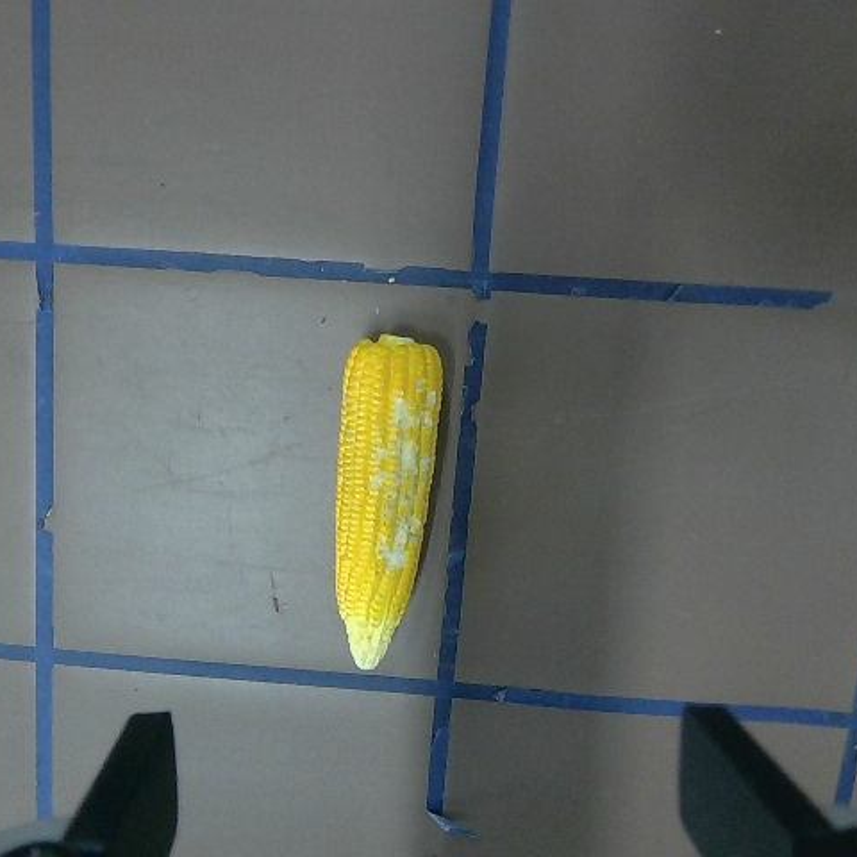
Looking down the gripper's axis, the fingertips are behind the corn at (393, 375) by 26.3cm.
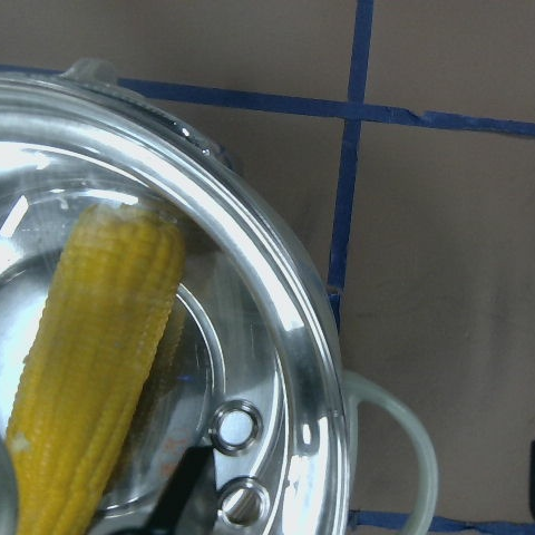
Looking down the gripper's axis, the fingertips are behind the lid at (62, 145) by 2.6cm.
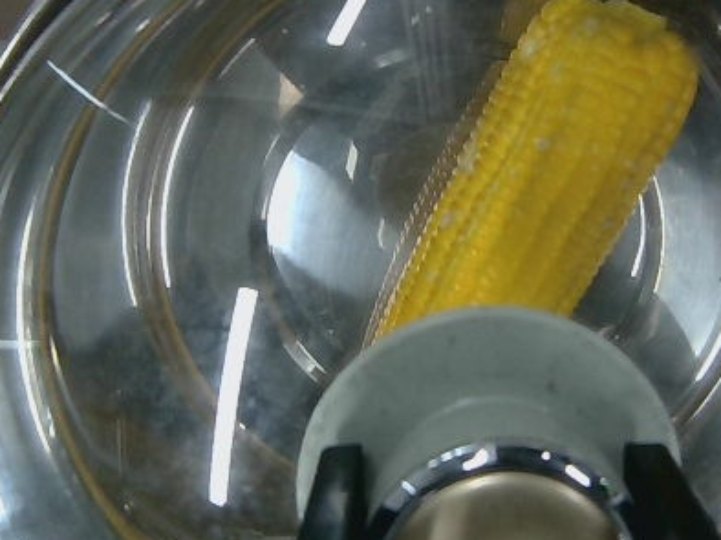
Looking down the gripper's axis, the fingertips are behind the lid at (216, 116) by 8.5cm.
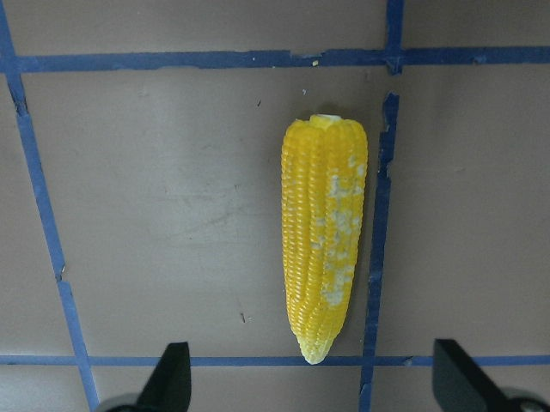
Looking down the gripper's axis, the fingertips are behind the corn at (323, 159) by 7.3cm.
